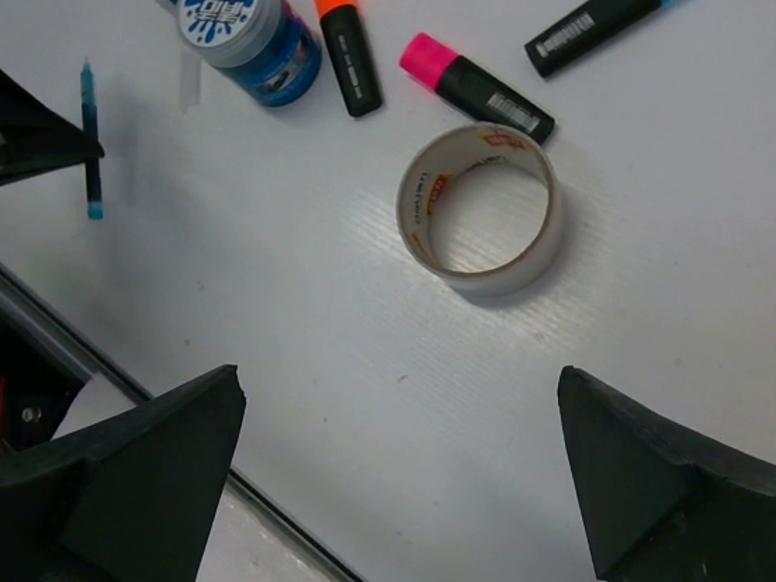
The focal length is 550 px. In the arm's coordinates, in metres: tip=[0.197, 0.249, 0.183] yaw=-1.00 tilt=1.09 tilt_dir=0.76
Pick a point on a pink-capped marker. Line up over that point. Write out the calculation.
Pink-capped marker: at (437, 66)
Spot straight below the gripper: (516, 398)
Offset right in the image ≈ -0.036 m
Offset up in the image ≈ 0.196 m
Image right, in the arm's axes = (cos(yaw), sin(yaw)) = (cos(-1.00), sin(-1.00)) = (0.540, -0.841)
Image up, in the arm's axes = (-sin(yaw), cos(yaw)) = (0.841, 0.540)
Move = offset right × image right + offset up × image up = -0.036 × (0.540, -0.841) + 0.196 × (0.841, 0.540) = (0.145, 0.136) m
Target = tip + move = (0.197, 0.249) + (0.145, 0.136) = (0.342, 0.385) m
Length of the move = √(0.145² + 0.136²) = 0.199 m
Lined up to begin with (within 0.02 m)? 0.199 ≥ 0.02, so no
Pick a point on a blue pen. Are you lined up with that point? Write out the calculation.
Blue pen: at (87, 82)
Spot straight below the gripper: (516, 398)
Offset right in the image ≈ -0.316 m
Offset up in the image ≈ 0.242 m
Image right, in the arm's axes = (cos(yaw), sin(yaw)) = (cos(-1.00), sin(-1.00)) = (0.540, -0.841)
Image up, in the arm's axes = (-sin(yaw), cos(yaw)) = (0.841, 0.540)
Move = offset right × image right + offset up × image up = -0.316 × (0.540, -0.841) + 0.242 × (0.841, 0.540) = (0.033, 0.396) m
Target = tip + move = (0.197, 0.249) + (0.033, 0.396) = (0.230, 0.645) m
Length of the move = √(0.033² + 0.396²) = 0.397 m
Lined up (within 0.02 m)? 0.397 ≥ 0.02, so no
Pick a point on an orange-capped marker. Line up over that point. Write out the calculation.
Orange-capped marker: at (340, 21)
Spot straight below the gripper: (516, 398)
Offset right in the image ≈ -0.102 m
Offset up in the image ≈ 0.243 m
Image right, in the arm's axes = (cos(yaw), sin(yaw)) = (cos(-1.00), sin(-1.00)) = (0.540, -0.841)
Image up, in the arm's axes = (-sin(yaw), cos(yaw)) = (0.841, 0.540)
Move = offset right × image right + offset up × image up = -0.102 × (0.540, -0.841) + 0.243 × (0.841, 0.540) = (0.149, 0.217) m
Target = tip + move = (0.197, 0.249) + (0.149, 0.217) = (0.346, 0.466) m
Length of the move = √(0.149² + 0.217²) = 0.263 m
Lined up to begin with (within 0.02 m)? 0.263 ≥ 0.02, so no
